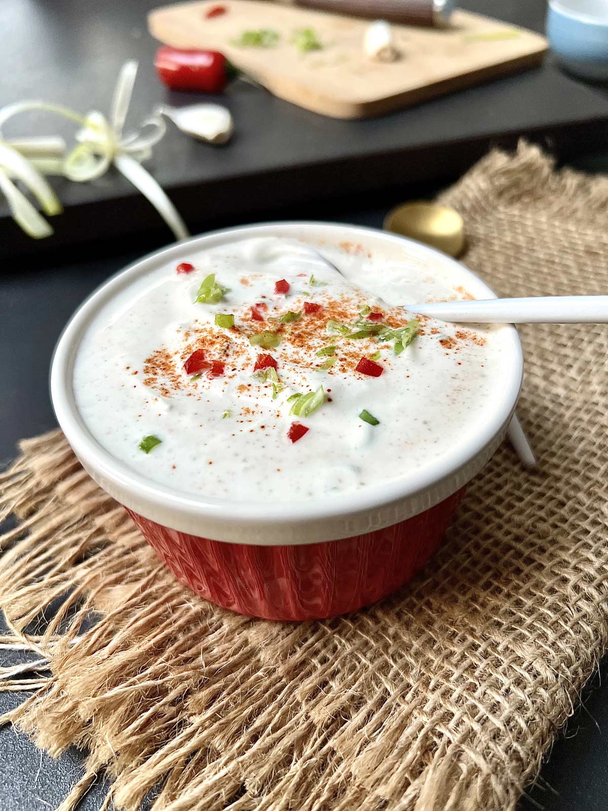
For my lab report, what is the width of the red ceramic ramekin, in meters?
Roughly 0.084 meters.
What depth would a depth sensor at the camera report for the white rim of bowl, in meters?
The depth is 0.219 meters.
What's the chopped red pepper piece seen at (x=191, y=69)'s width, in meters?
I'd say 0.015 meters.
How far from the camera would you say the red ceramic ramekin is, in meters?
The red ceramic ramekin sits about 0.221 meters away.
Sanity check: how long is the garlic clove seen at (x=202, y=121) really, in meters?
I'd say 0.027 meters.
Along the viewing direction, how far away is the garlic clove seen at (x=202, y=121), in meters?
It's about 0.372 meters away.
